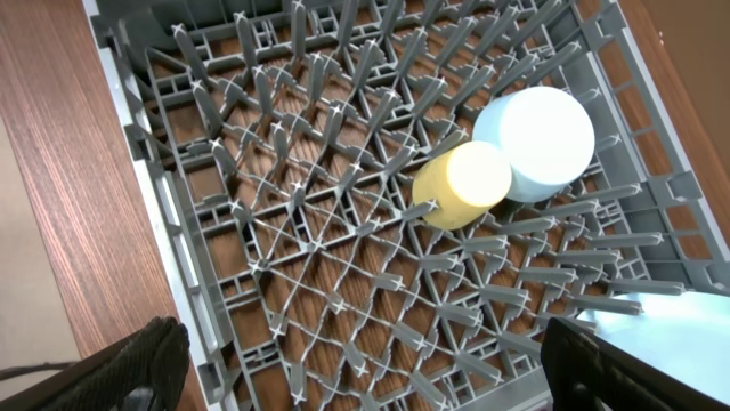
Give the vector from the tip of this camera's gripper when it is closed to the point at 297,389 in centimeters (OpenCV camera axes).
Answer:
(-6.3, 13.2, 23.9)

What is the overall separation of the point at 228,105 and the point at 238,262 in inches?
6.36

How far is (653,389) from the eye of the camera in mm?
60

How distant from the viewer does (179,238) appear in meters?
0.309

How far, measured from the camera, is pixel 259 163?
393 millimetres

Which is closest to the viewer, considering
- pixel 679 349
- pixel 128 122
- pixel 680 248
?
pixel 128 122

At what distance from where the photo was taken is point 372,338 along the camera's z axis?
37.9cm

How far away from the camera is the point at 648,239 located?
365mm

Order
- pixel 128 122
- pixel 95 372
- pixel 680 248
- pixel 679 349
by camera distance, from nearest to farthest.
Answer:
pixel 95 372
pixel 128 122
pixel 679 349
pixel 680 248

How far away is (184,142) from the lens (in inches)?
14.83

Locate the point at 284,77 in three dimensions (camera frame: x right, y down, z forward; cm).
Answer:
(-8.9, -14.0, 39.9)

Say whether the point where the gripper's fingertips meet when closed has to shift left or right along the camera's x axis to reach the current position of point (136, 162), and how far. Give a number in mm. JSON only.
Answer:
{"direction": "left", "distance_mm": 179}

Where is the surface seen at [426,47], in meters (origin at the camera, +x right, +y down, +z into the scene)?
(0.070, -0.190, 0.439)

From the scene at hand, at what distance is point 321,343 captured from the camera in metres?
0.370

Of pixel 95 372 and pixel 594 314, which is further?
pixel 594 314

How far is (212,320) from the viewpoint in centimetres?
30.6

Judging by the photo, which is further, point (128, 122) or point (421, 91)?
point (421, 91)

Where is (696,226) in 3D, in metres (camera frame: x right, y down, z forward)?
(0.336, 0.020, 0.374)

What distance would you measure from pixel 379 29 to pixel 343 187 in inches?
7.65

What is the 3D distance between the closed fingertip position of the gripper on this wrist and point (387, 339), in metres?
0.305

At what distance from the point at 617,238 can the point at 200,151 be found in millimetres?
450

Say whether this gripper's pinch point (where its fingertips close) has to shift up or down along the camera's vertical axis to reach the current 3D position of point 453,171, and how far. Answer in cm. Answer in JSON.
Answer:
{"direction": "up", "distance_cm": 6.3}

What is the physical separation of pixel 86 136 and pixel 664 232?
61.2cm

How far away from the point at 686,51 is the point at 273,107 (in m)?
0.579

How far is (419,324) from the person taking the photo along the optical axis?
0.391m

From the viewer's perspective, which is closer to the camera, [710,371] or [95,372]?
[95,372]

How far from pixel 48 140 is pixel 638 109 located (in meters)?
0.615
